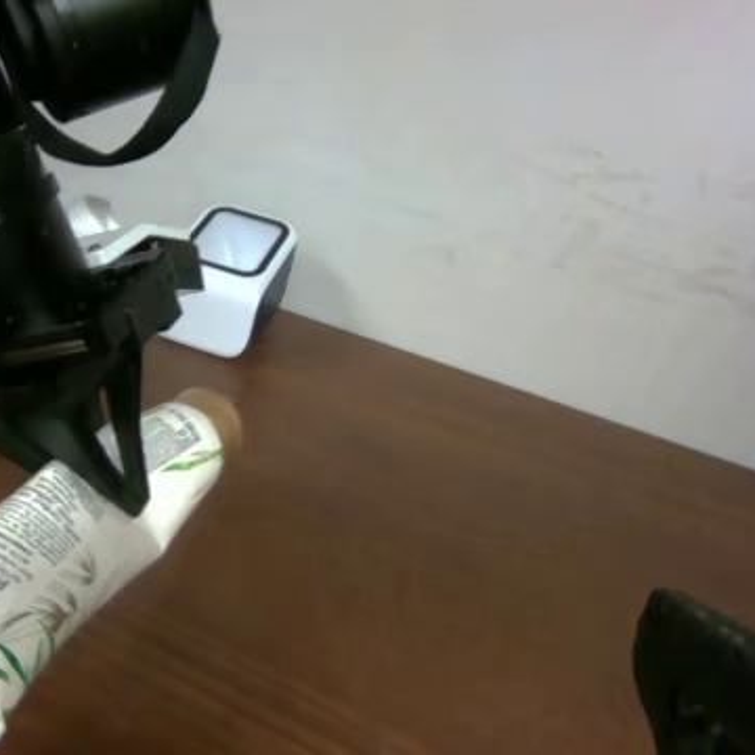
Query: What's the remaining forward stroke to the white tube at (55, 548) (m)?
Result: Roughly 0.122 m.
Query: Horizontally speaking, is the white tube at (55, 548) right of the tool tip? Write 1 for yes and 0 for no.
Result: 0
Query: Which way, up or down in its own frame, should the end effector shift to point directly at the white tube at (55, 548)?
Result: Down.
